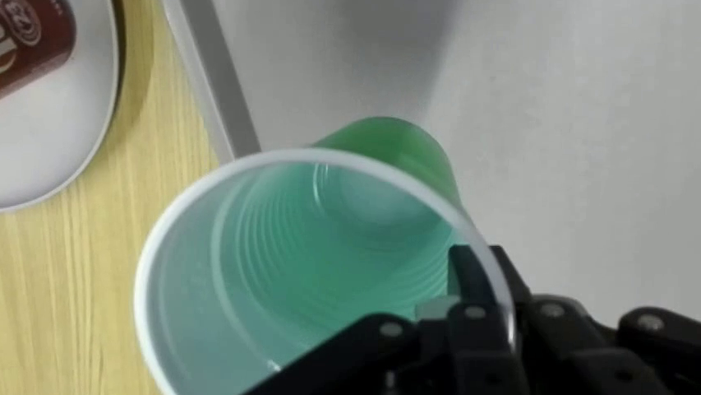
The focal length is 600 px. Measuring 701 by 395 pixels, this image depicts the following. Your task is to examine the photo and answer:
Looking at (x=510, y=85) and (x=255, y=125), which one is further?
(x=255, y=125)

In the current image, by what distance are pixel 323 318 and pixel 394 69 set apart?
14.9 cm

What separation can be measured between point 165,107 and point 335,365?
0.28 metres

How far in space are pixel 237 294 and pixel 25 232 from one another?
0.29m

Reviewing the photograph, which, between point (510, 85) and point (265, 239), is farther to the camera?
point (510, 85)

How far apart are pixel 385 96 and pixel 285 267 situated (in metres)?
0.13

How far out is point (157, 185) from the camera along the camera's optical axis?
376 mm

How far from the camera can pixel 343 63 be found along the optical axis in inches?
12.34

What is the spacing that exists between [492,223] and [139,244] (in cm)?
22.9

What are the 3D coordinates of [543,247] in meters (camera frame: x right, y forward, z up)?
(0.112, 0.343, -0.029)

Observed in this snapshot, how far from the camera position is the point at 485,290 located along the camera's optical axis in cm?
13.3

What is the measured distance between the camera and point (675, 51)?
0.28 metres

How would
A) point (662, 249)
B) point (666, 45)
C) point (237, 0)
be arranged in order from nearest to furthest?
point (666, 45), point (237, 0), point (662, 249)

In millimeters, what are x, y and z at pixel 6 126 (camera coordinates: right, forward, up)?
(-207, 371, 43)

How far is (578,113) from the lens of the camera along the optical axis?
303mm

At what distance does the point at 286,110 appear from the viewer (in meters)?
0.33

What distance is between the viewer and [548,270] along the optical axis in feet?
1.15

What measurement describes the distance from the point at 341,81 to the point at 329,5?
3.8cm

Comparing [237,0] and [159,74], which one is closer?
[237,0]

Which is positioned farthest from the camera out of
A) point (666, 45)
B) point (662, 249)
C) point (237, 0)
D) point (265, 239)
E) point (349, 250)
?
point (662, 249)

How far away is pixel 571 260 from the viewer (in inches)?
13.52

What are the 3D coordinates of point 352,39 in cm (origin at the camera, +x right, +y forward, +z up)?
(0.1, 30.6, 8.0)

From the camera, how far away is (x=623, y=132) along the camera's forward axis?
30.3 centimetres
